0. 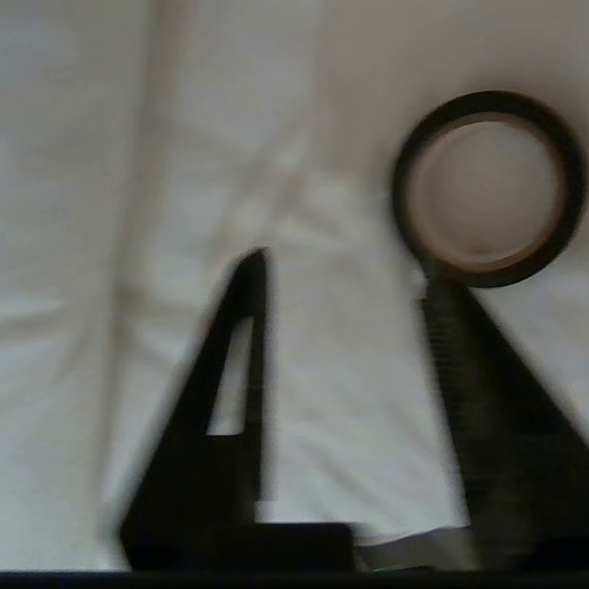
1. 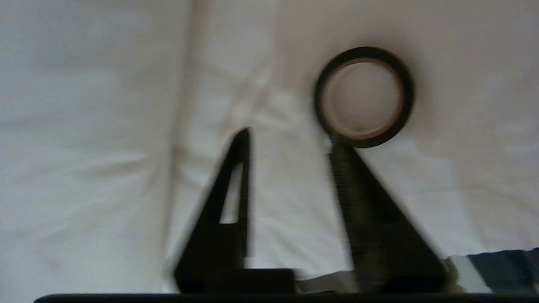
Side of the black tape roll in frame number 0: right.
